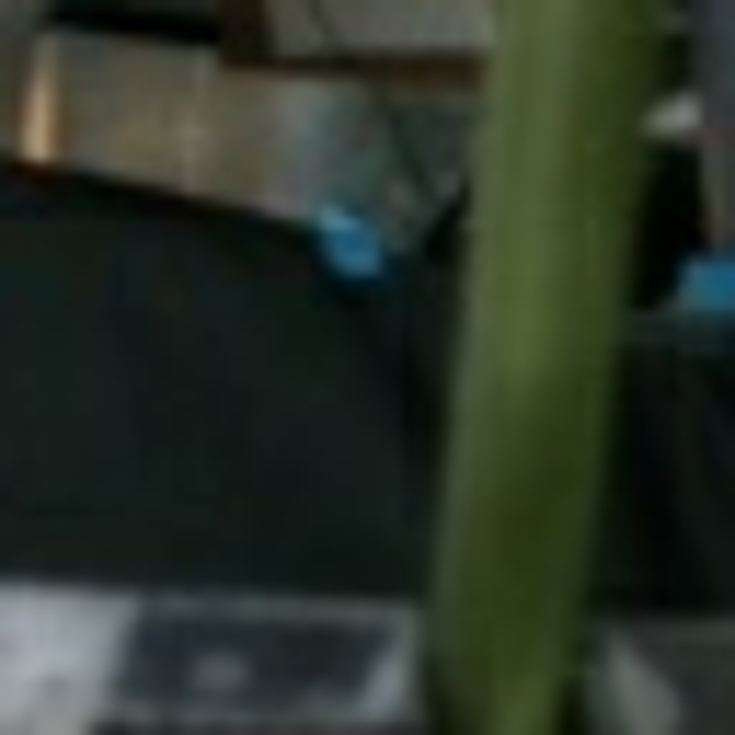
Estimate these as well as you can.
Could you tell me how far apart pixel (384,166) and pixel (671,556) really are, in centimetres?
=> 129.5cm.
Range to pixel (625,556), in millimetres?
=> 1062mm.
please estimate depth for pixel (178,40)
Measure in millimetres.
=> 2175mm.
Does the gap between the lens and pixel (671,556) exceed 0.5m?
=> Yes.
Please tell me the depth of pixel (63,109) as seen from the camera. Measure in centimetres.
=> 217.5cm.
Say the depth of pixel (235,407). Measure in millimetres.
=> 1035mm.
